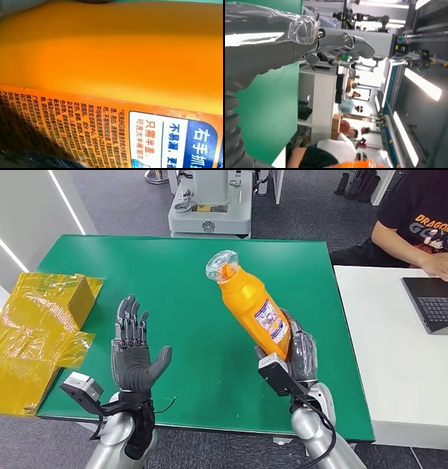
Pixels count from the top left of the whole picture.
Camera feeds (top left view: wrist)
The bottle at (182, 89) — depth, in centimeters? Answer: 6.9 centimeters.
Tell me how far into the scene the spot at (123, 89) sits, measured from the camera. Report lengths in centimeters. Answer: 7.5 centimeters.
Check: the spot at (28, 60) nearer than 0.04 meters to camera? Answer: no
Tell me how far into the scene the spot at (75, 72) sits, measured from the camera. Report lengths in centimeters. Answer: Looks like 7.9 centimeters.
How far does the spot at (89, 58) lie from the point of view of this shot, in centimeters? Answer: 7.8 centimeters, roughly.
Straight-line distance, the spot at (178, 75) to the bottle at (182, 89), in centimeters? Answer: The distance is about 0.4 centimeters.
